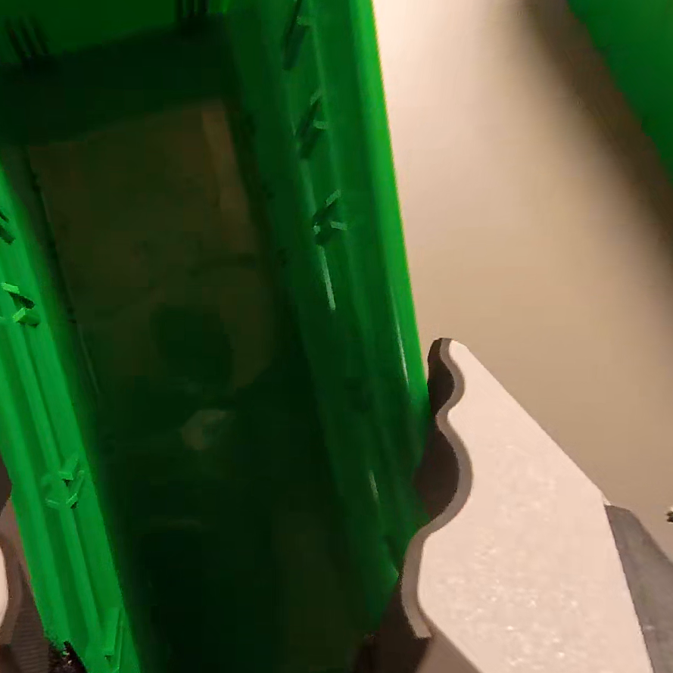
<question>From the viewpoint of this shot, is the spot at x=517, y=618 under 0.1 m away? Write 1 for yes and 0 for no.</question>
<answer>1</answer>
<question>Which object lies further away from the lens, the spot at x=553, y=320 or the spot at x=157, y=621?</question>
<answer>the spot at x=553, y=320</answer>
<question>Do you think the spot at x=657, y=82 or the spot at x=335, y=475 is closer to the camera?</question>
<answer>the spot at x=335, y=475</answer>
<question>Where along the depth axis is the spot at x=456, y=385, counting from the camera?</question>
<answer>around 0.119 m</answer>
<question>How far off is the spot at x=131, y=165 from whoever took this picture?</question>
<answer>around 0.203 m</answer>
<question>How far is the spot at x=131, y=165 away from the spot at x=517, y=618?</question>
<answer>around 0.182 m</answer>
